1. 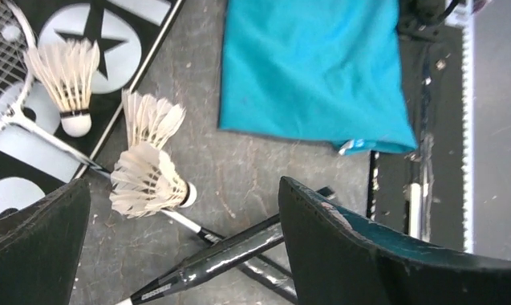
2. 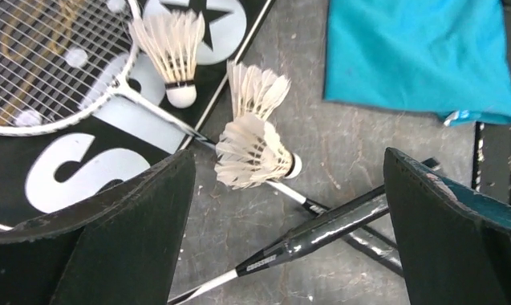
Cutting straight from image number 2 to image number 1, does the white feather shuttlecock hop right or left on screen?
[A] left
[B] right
A
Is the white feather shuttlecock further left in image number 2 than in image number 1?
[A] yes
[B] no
B
